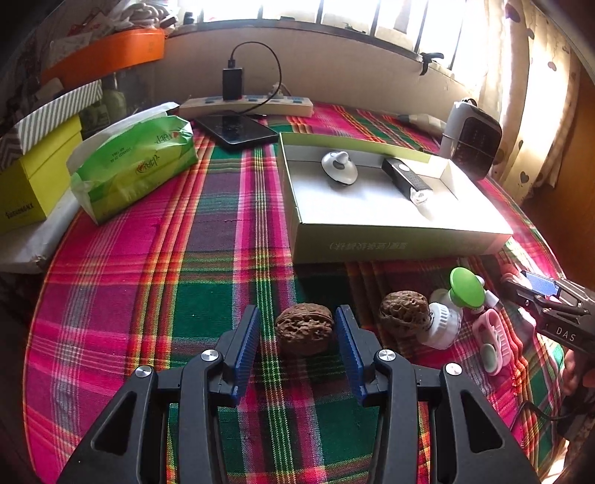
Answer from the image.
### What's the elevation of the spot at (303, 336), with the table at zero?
0.8 inches.

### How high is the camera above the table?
4.8 inches.

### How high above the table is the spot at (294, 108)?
0.6 inches.

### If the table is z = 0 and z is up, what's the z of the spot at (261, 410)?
0.0 inches.

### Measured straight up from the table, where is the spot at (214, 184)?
0.0 inches.

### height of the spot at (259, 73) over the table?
2.6 inches.

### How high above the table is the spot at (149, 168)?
1.0 inches.

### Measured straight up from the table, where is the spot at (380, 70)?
4.7 inches.

